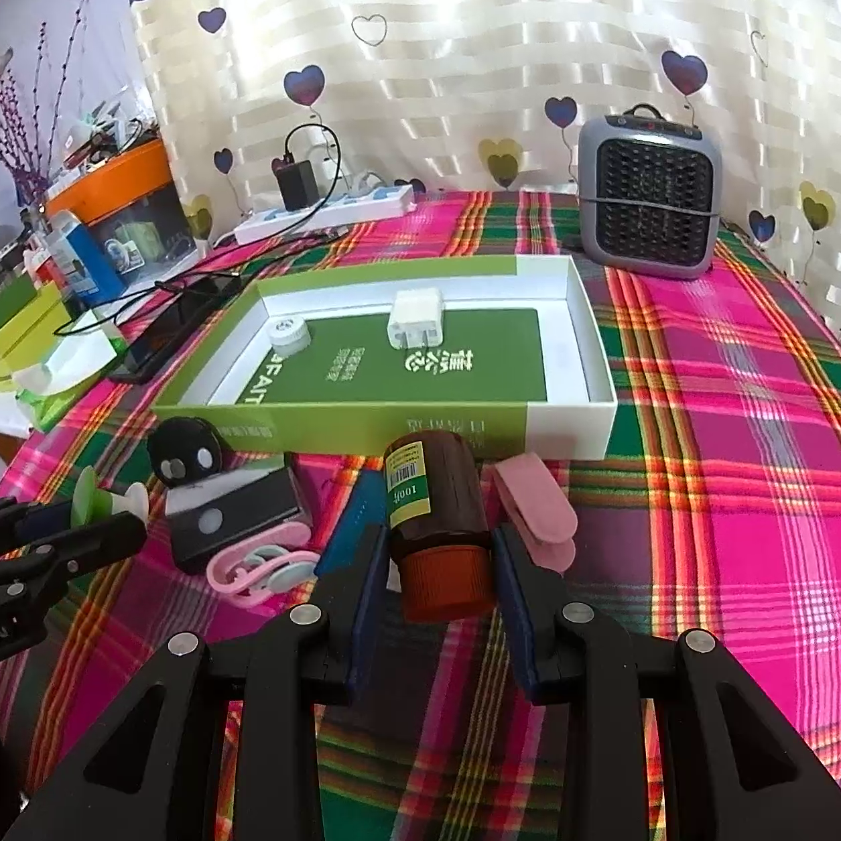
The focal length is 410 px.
Moving at the same steady speed straight from the camera, which could the gripper reach last, the brown bottle at (440, 539) or the white power strip? Answer: the white power strip
To check whether a tray fits between them, you run a ruler from the grey heater toward the white power strip. Which way in the picture does it point, right or left? Answer: left
If the image were flipped only top to bottom, which side of the brown bottle at (440, 539) would the grey heater be on, left or right? Answer: right
If depth is the z coordinate along the optical axis, pointing away from the lens, is the depth of the white power strip higher than that of the brown bottle at (440, 539)? Answer: yes
